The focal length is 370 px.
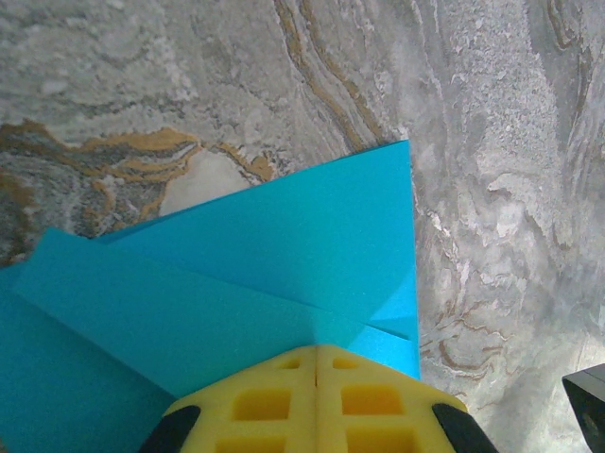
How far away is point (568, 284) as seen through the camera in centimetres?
22.8

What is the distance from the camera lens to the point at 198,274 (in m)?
0.068

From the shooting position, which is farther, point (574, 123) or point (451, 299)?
point (574, 123)

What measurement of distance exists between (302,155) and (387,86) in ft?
0.105

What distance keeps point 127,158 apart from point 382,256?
0.220 ft

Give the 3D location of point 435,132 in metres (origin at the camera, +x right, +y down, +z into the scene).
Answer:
(0.038, -0.028, 0.110)

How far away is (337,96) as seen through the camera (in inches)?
3.31

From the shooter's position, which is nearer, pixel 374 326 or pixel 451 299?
pixel 374 326

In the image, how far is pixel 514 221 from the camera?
0.158 m

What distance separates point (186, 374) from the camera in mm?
70

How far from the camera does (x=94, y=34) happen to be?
2.10 inches

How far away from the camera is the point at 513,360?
7.51 inches

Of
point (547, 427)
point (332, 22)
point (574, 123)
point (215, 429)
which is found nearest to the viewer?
point (215, 429)

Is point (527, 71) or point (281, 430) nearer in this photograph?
point (281, 430)

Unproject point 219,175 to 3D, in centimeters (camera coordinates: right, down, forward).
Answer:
(-1.6, -1.0, 7.0)

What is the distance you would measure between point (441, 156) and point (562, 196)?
121 millimetres

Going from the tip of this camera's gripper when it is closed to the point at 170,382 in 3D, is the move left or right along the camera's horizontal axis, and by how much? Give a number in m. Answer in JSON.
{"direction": "left", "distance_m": 0.027}

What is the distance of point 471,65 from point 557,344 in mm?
207

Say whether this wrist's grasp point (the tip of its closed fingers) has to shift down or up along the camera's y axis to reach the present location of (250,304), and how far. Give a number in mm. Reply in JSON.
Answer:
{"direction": "up", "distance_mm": 19}

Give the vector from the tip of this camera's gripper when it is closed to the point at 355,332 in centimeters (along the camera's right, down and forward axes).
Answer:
(1.2, -0.7, 0.5)

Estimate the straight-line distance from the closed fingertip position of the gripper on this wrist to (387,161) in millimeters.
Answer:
56

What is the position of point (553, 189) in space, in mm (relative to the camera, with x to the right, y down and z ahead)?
(121, -19, 181)

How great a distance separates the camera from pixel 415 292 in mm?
114

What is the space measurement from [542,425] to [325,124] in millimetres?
277

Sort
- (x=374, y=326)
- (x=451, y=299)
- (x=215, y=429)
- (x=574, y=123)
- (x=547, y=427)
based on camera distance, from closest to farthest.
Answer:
1. (x=215, y=429)
2. (x=374, y=326)
3. (x=451, y=299)
4. (x=574, y=123)
5. (x=547, y=427)

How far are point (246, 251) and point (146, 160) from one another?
25mm

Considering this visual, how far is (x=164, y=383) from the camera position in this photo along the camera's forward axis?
0.222 ft
